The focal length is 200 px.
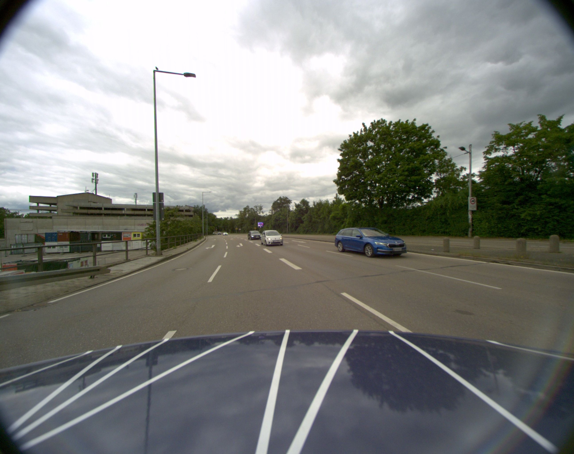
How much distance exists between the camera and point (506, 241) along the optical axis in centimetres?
1533

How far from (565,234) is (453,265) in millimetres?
13721

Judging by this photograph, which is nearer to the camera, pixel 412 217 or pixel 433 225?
pixel 433 225

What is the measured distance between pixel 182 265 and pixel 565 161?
2515cm

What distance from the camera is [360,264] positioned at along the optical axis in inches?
338

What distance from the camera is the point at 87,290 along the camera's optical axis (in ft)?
19.7

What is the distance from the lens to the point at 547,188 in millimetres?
14235

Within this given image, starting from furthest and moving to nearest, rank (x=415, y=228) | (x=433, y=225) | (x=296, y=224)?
(x=296, y=224)
(x=415, y=228)
(x=433, y=225)

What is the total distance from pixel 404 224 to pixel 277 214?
45.9 m

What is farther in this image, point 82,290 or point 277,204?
point 277,204

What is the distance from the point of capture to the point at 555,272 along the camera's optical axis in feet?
19.6

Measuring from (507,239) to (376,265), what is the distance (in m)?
16.0

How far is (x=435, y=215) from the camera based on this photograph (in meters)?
21.5

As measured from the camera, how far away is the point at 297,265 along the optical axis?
355 inches

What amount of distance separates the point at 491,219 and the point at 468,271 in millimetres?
15492

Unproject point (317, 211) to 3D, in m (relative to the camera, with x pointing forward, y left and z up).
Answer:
(45.85, -6.61, 3.96)

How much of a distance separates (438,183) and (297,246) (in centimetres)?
1734

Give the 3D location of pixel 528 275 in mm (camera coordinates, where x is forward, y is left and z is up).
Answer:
(6038, -7198, -1381)

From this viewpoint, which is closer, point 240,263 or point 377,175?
point 240,263

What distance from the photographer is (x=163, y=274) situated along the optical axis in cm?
833

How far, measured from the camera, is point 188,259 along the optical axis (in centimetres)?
1268

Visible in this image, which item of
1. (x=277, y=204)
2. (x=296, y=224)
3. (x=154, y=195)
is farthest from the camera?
(x=277, y=204)

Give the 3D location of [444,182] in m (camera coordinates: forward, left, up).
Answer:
(22.07, -17.12, 5.11)
